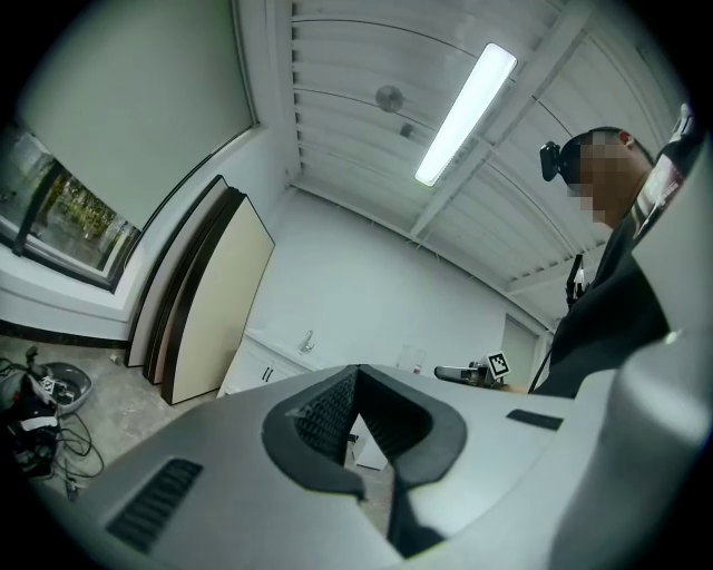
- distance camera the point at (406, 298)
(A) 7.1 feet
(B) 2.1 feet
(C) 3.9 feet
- A
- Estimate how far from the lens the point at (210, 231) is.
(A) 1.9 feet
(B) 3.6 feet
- B
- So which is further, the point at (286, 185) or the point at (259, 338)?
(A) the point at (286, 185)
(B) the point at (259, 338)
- A
